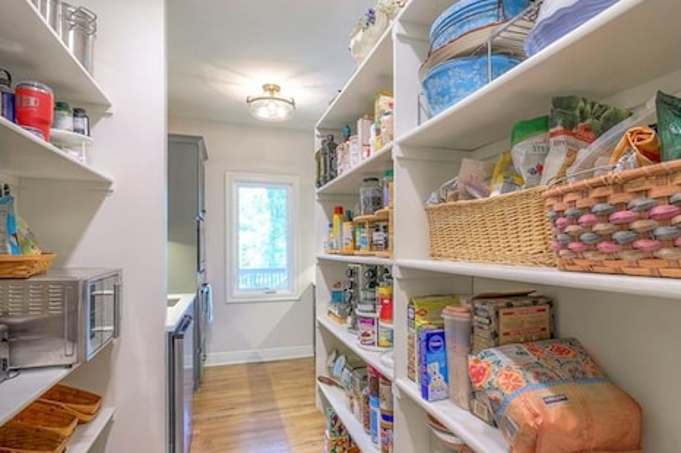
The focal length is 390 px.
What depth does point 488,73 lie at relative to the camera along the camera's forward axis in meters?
0.92

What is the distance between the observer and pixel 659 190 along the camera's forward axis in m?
0.45

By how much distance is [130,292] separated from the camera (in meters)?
1.96

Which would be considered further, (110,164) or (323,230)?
(323,230)

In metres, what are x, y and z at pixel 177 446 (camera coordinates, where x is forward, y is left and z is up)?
(2.05, 0.85, -1.17)

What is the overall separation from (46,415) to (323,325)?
49.6 inches

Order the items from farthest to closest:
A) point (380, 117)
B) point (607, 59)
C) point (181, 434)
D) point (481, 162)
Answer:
point (181, 434) → point (380, 117) → point (481, 162) → point (607, 59)

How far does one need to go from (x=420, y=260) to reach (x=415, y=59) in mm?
644

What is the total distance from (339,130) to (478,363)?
187 cm

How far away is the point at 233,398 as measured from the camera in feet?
10.4

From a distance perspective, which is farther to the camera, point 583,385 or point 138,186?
point 138,186

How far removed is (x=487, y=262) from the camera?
34.4 inches

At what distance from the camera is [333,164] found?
220cm

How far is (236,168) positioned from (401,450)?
11.8ft

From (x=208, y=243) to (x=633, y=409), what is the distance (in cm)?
399

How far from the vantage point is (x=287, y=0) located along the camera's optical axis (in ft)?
7.40

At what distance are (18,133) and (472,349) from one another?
4.51 feet

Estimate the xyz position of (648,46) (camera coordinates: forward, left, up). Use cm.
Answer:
(62, -51, 30)

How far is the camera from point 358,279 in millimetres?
2024

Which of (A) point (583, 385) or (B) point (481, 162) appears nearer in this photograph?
(A) point (583, 385)

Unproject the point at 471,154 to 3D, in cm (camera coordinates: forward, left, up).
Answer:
(126, -44, 23)

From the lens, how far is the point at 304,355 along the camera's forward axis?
170 inches

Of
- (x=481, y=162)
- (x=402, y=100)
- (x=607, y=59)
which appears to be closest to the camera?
(x=607, y=59)
